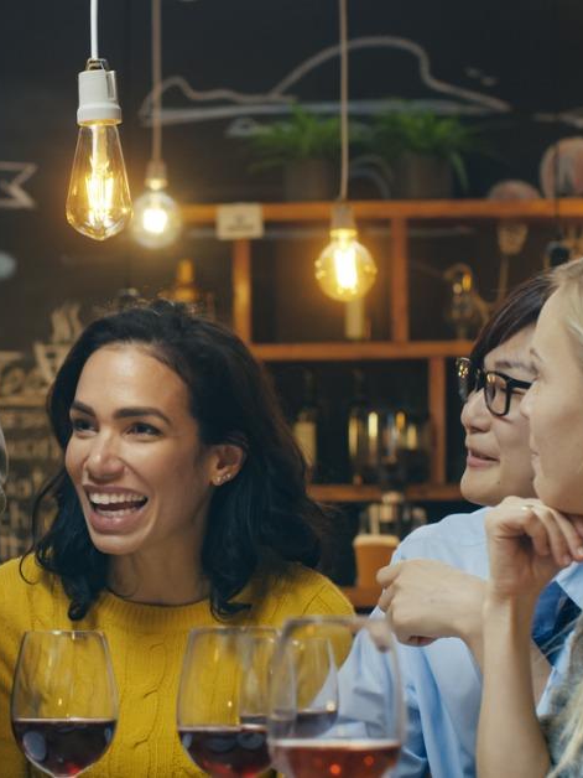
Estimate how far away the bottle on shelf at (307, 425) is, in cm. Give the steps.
Endpoints: (307, 370), (307, 478)
Physical span ≈ 37.7 cm
Apparent span = 478 − 370 = 108 px
Focal length ≈ 1560 px
Distance = focal length × physical span / apparent span = 1560 × 37.7 / 108 = 544.6 cm
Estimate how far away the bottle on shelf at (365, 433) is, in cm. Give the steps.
Endpoints: (361, 368), (357, 485)
Physical span ≈ 39.7 cm
Apparent span = √((361 − 357)² + (485 − 368)²) = 117 px
Distance = focal length × physical span / apparent span = 1560 × 39.7 / 117 = 529.3 cm
